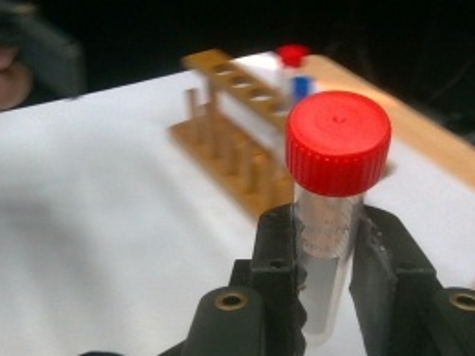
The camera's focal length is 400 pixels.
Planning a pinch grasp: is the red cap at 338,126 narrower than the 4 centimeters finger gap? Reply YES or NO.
YES
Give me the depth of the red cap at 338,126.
6.3 centimeters
